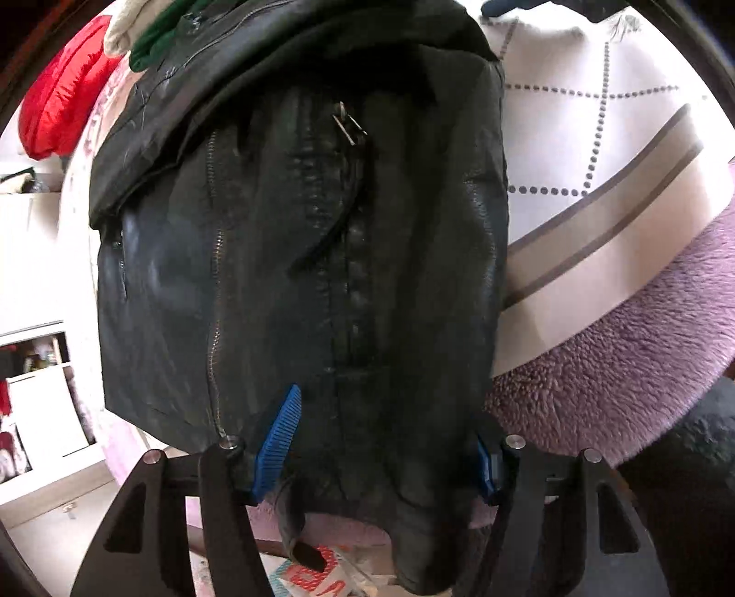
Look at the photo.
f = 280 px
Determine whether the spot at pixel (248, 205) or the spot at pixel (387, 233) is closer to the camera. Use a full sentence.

Of the spot at pixel (248, 205) and the spot at pixel (387, 233), the shallower in depth is the spot at pixel (387, 233).

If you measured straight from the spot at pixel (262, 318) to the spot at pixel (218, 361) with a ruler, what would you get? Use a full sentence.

The spot at pixel (218, 361) lies at a distance from the spot at pixel (262, 318) of about 4.6 centimetres.

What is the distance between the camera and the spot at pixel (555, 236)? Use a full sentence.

The distance between the lens and the spot at pixel (555, 236) is 9.1 centimetres.

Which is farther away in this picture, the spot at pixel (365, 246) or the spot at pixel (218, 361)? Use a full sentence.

Depth comparison of the spot at pixel (365, 246) and the spot at pixel (218, 361): the farther is the spot at pixel (218, 361).

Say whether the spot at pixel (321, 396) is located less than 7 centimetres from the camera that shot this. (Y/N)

N

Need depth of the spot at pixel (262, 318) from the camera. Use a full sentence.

The camera sees the spot at pixel (262, 318) at a depth of 12.7 centimetres.

